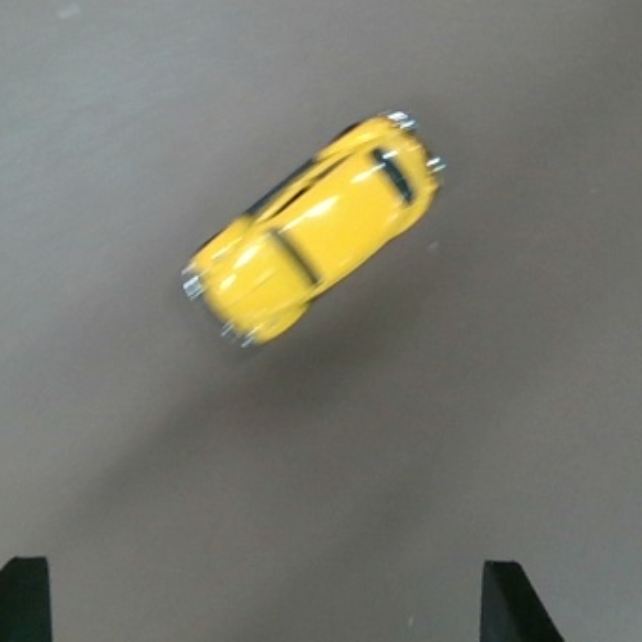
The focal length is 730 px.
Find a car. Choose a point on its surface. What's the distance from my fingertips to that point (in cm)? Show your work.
Where the fingertips would meet: pixel (269, 577), depth ≈ 16.4 cm
Car: pixel (310, 225), depth ≈ 28.6 cm
Ahead = object depth − fingertip depth = 28.6 − 16.4 = 12.2 cm
Right of the fingertips ≈ 0.8 cm
Down from the fingertips ≈ -9.2 cm
Total distance = √(ahead² + right² + down²) = √(12.2² + 0.8² + (-9.2)²) = 15.3 cm
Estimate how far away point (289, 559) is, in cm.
34.0
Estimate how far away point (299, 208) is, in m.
0.29
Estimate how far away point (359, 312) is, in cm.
32.8
